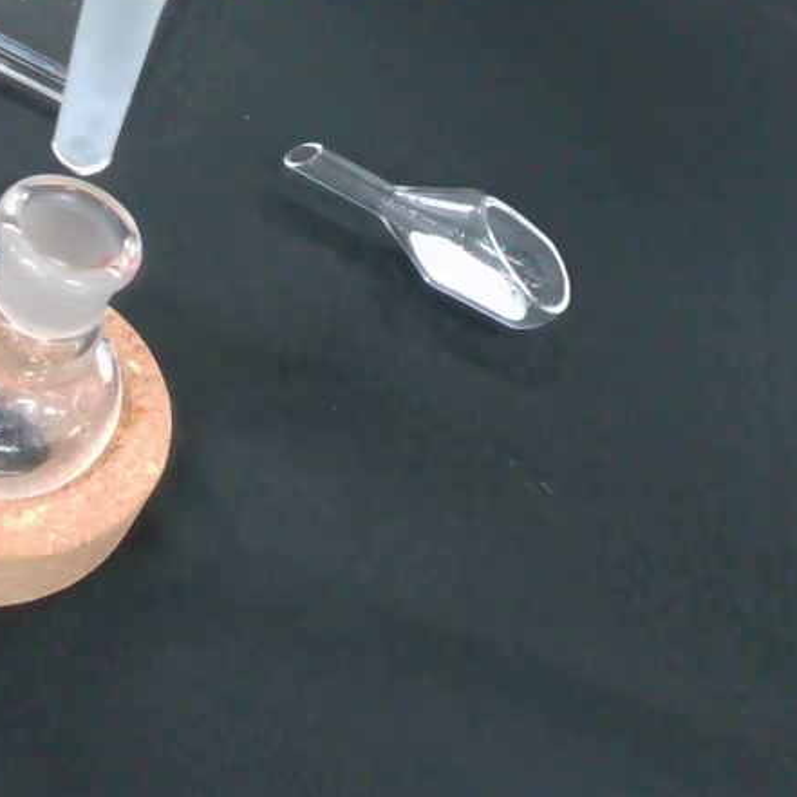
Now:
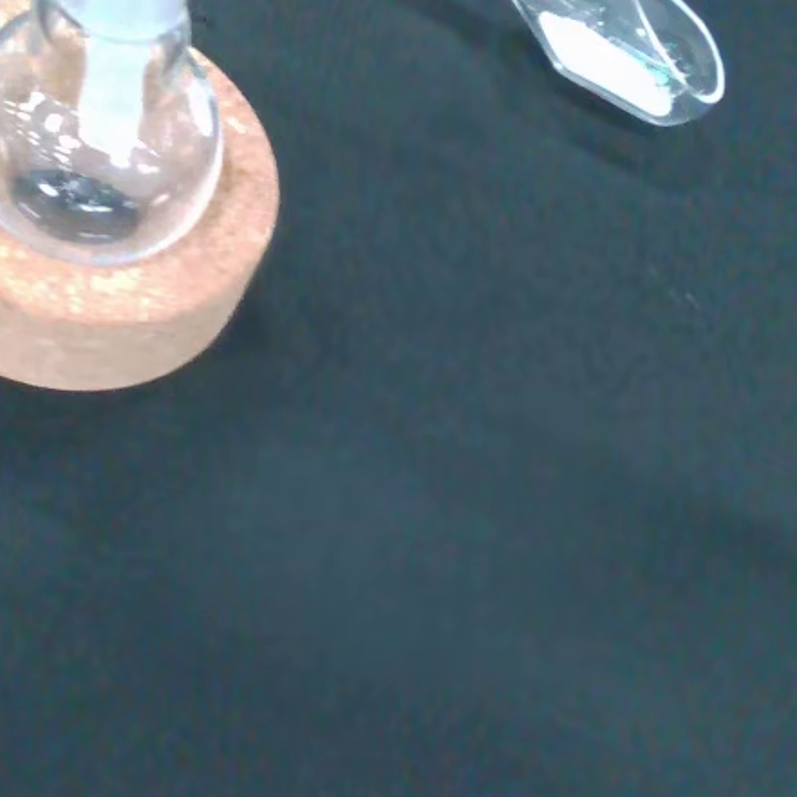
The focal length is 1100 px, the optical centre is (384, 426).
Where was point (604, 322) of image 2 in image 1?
[467, 511]
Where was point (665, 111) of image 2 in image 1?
[521, 316]
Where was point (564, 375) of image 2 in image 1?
[431, 562]
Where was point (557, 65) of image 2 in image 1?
[426, 278]
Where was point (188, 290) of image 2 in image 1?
[91, 521]
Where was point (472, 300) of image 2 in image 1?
[349, 498]
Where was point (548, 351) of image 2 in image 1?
[417, 541]
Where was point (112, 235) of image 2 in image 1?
[24, 471]
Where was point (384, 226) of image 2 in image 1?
[270, 433]
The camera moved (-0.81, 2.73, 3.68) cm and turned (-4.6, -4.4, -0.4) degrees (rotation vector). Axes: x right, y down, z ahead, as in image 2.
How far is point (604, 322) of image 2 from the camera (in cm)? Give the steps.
In image 1: (467, 511)
Lens distortion: small
With the camera's turn undone = (467, 511) rotated by (4.6, 4.4, 0.4) degrees = (552, 424)
Disparity in y = 424 - 322 = 102 px
Pixels from centre = 424 - 426 = -2 px
Depth = (focal length * move down - pixels from centre * move ahead) / disparity = (1100 * 2.73 - (-2) * 3.68) / 102 = (3003 - (-7.36)) / 102 = 3010.36 / 102 = 29.5 cm
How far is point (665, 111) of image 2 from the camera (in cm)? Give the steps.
In image 1: (521, 316)
Lens distortion: small
With the camera's turn undone = (521, 316) rotated by (4.6, 4.4, 0.4) degrees = (611, 225)
Disparity in y = 225 - 111 = 114 px
Pixels from centre = 225 - 426 = -201 px
Depth = (focal length * move down - pixels from centre * move ahead) / disparity = (1100 * 2.73 - (-201) * 3.68) / 114 = (3003 - (-739.68)) / 114 = 3742.68 / 114 = 32.8 cm
